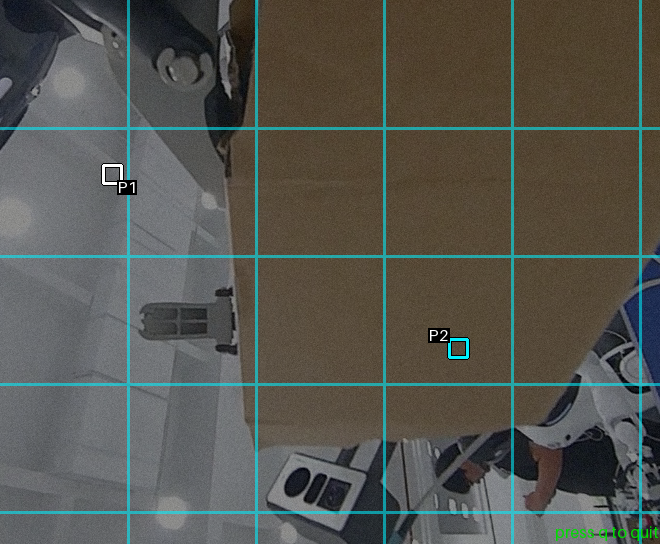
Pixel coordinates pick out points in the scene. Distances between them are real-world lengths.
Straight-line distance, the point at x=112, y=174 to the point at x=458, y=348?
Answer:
644.9 centimetres
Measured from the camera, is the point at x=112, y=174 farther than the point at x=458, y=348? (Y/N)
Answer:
Y
